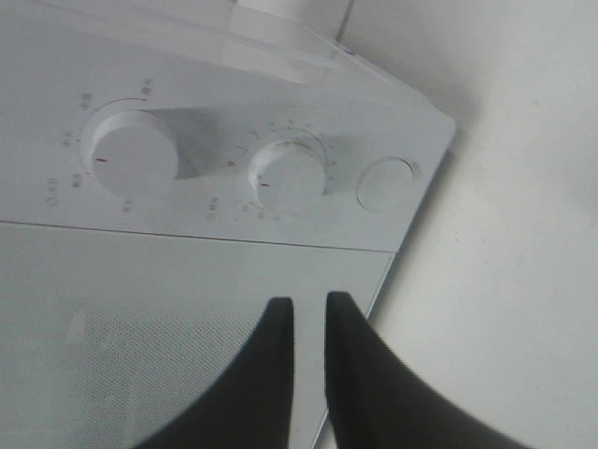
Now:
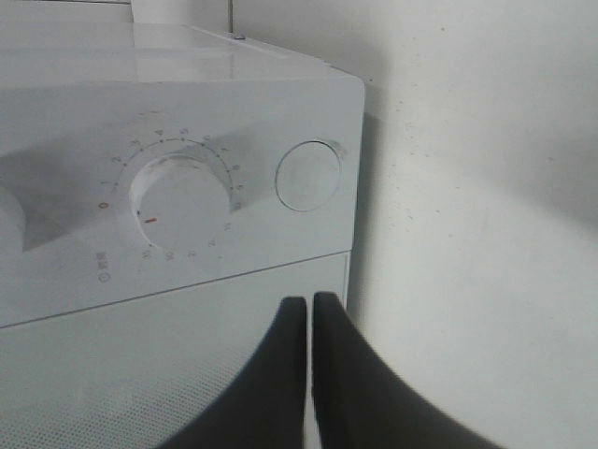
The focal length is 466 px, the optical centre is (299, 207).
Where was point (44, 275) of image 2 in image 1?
[171, 202]
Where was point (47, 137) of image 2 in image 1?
[213, 102]
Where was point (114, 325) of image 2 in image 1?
[202, 255]
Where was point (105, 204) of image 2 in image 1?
[232, 163]
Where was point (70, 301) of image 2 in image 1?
[180, 227]
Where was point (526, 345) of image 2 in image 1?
[522, 367]
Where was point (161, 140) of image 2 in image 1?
[289, 128]
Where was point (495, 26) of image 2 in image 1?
[578, 119]
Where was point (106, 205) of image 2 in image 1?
[233, 164]
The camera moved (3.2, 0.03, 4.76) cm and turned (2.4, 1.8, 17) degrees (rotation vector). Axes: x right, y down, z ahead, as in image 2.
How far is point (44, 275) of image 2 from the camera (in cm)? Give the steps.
Same point in image 1: (171, 202)
Lens distortion: small
Corrected for the turn = (171, 202) rotated by (-2.4, -1.8, -17) degrees = (162, 262)
Shift in x = 162 - 44 = 118 px
Pixels from centre = 162 - 299 = -137 px
Depth = (focal length * move right - pixels from centre * move ahead) / shift = (466 * 3.2 - (-137) * 4.76) / 118 = (1491.2 - (-652.12)) / 118 = 2143.32 / 118 = 18.2 cm
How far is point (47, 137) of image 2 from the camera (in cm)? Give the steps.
Same point in image 1: (213, 102)
Lens distortion: small
Corrected for the turn = (213, 102) rotated by (-2.4, -1.8, -17) degrees = (175, 153)
Shift in x = 175 - 47 = 128 px
Pixels from centre = 175 - 299 = -124 px
Depth = (focal length * move right - pixels from centre * move ahead) / shift = (466 * 3.2 - (-124) * 4.76) / 128 = (1491.2 - (-590.24)) / 128 = 2081.44 / 128 = 16.3 cm
